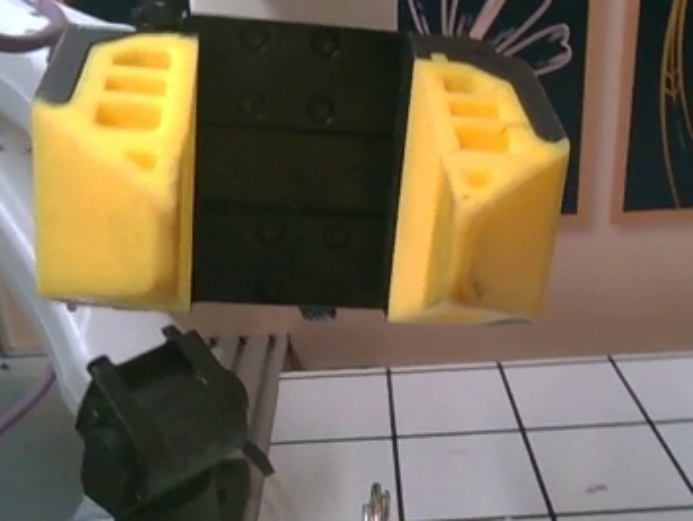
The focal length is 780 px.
Q1. Distance of the point at [550, 81] from camera < 1.2 meters? (Y/N)
A1. Y

Q2. Distance of the point at [266, 325] from camera < 0.4 meters? (Y/N)
A2. N

Q3. Distance of the point at [307, 286] from camera < 0.4 meters? (Y/N)
A3. Y

Q4. Distance of the point at [474, 221] from camera < 0.2 meters? (Y/N)
A4. Y

Q5. Distance of the point at [478, 348] from camera < 0.38 meters? (Y/N)
A5. N

Q6. Distance of the point at [356, 457] from camera < 0.9 meters? (Y/N)
A6. Y

